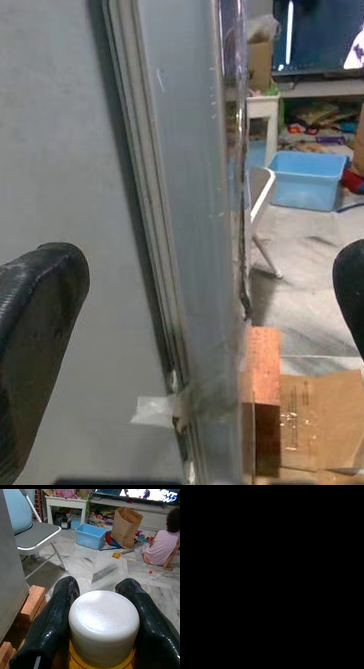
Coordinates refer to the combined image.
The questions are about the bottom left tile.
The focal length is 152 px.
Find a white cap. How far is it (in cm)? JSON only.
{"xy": [103, 621], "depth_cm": 6.0}
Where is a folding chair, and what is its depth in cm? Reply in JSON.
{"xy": [37, 534], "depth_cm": 96.7}
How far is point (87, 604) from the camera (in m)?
0.068
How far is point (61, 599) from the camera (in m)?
0.067
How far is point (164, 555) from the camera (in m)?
1.429
